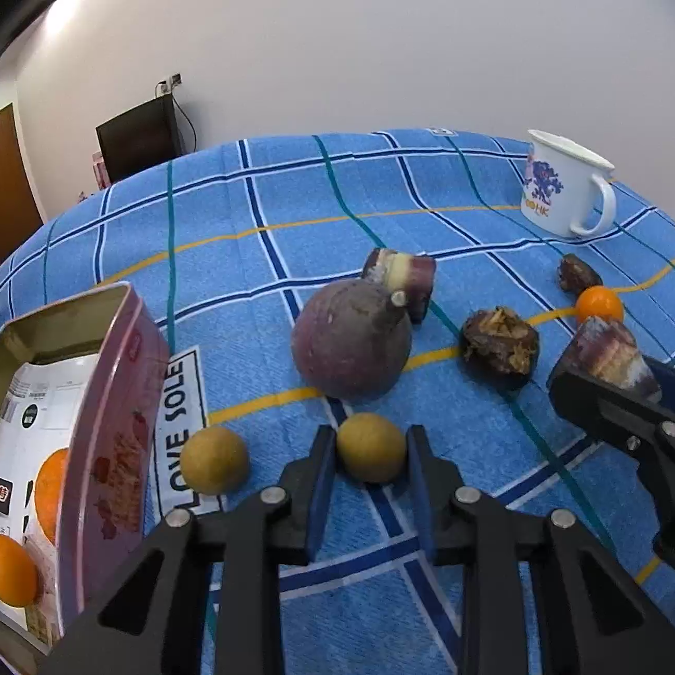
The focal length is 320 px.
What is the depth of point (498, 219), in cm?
27.2
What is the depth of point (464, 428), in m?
0.133
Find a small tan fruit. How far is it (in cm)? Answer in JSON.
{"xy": [370, 455], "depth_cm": 10.5}
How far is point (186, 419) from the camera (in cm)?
12.9
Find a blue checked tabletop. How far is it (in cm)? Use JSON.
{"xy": [276, 218], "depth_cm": 24.1}
